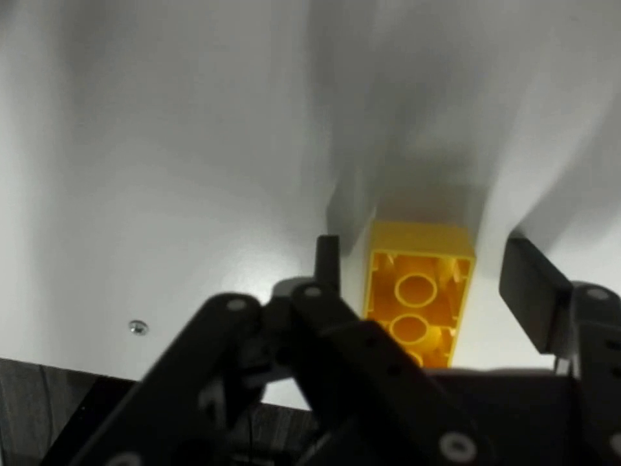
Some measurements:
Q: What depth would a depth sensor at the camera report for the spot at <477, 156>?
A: 14.4 centimetres.
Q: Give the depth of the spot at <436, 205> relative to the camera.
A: 15.4 centimetres.
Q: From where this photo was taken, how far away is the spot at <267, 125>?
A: 14.8 centimetres.
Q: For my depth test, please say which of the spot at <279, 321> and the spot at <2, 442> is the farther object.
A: The spot at <2, 442>.
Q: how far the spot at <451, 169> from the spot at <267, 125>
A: 5.9 centimetres.
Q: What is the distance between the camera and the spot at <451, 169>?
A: 14.7 centimetres.
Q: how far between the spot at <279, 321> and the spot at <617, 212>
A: 11.3 centimetres.
